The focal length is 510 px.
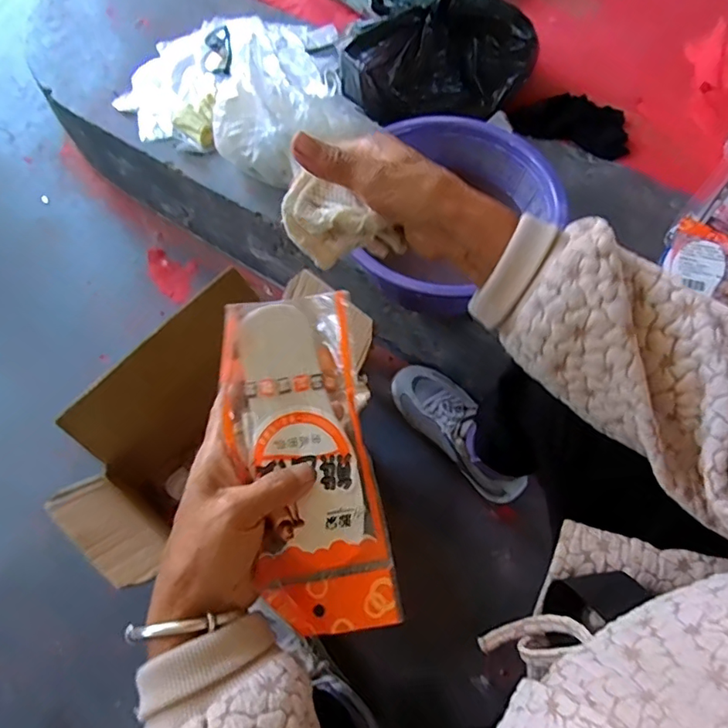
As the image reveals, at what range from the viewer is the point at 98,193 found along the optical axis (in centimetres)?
107.6

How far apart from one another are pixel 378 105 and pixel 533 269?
60.8 cm

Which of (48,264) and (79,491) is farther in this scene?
(48,264)

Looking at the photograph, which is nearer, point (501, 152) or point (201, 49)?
point (501, 152)

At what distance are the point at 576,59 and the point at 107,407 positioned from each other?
0.956m

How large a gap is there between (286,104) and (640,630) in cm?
74.2

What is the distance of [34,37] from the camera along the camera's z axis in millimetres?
1008

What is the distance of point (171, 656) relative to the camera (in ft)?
0.836

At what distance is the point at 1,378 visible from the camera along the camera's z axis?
906 mm

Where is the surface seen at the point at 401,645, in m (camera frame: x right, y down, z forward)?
(0.051, 0.382, 0.697)

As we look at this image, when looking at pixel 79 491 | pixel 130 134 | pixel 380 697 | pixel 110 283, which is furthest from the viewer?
pixel 110 283

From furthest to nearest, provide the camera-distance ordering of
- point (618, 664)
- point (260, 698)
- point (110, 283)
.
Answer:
point (110, 283), point (260, 698), point (618, 664)

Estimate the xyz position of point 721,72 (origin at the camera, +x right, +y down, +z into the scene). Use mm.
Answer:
(603, -493, 868)

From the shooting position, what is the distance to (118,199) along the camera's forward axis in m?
1.054

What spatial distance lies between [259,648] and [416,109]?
78.2 centimetres

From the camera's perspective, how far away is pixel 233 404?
0.314m

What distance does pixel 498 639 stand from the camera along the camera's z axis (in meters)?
0.338

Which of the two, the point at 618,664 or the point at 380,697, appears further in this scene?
the point at 380,697

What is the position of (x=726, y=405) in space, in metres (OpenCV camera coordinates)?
(0.189, 0.022, 0.268)

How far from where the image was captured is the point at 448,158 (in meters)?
0.735

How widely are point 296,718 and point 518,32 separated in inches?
35.85

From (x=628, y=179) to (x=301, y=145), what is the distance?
67.3cm

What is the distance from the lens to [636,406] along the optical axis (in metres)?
0.287
